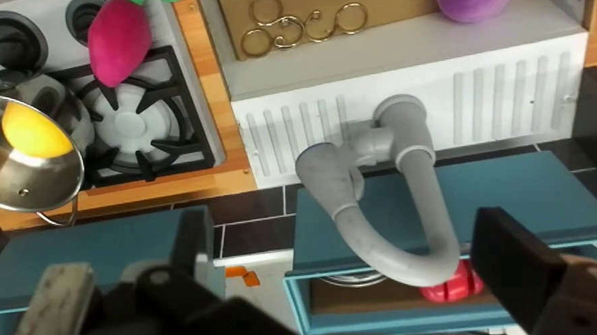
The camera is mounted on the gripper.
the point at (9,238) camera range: 571 mm
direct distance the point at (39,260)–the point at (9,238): 118 mm
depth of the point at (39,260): 488 mm
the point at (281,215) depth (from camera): 520 mm
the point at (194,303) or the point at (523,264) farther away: the point at (523,264)
